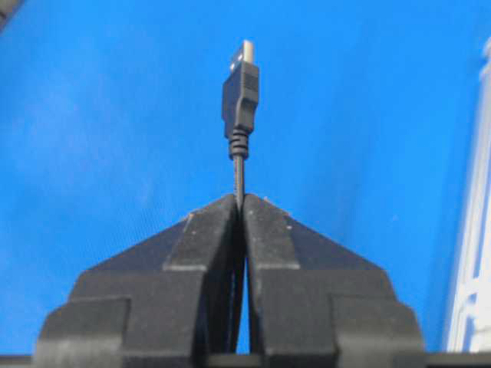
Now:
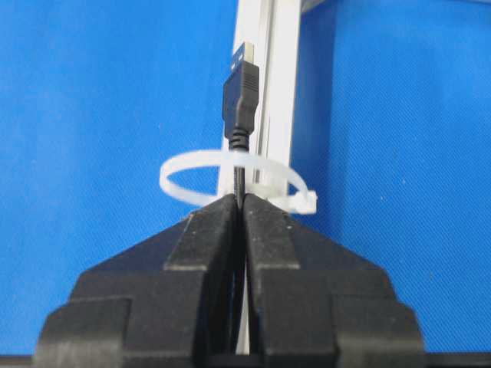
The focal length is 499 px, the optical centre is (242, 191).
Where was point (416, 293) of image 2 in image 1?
out of view
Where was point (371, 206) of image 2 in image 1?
out of view
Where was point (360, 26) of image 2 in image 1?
out of view
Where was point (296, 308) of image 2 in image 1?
on the gripper
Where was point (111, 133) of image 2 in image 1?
[347, 203]
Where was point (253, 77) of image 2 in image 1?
moved
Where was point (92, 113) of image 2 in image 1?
[329, 181]
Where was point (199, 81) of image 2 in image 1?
[435, 169]
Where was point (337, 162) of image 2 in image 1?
out of view
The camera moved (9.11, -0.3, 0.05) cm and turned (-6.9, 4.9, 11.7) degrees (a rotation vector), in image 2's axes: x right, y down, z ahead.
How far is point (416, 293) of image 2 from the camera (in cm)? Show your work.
Same point in image 1: out of view, so can't triangulate
Depth by eye ≈ 22.3 cm
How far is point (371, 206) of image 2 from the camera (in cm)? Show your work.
Same point in image 1: out of view, so can't triangulate
Depth by eye ≈ 23.6 cm
